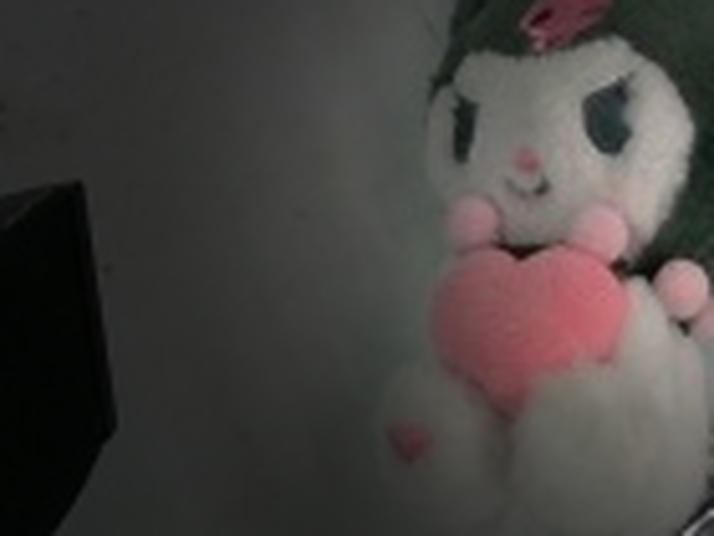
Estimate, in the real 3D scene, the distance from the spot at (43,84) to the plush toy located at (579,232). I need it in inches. Approximately 4.8 inches.
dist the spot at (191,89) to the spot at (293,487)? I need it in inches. Approximately 3.3 inches.
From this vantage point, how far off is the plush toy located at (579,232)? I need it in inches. Approximately 6.7 inches.
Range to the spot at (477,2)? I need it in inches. Approximately 8.7 inches.
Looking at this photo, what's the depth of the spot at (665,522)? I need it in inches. Approximately 6.5 inches.
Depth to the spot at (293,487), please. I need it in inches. Approximately 8.1 inches.
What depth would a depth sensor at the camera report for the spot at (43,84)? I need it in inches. Approximately 9.3 inches.
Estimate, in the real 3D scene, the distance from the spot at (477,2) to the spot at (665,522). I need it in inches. Approximately 4.3 inches.
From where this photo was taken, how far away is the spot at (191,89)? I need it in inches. Approximately 9.2 inches.
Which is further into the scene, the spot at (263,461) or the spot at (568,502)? The spot at (263,461).
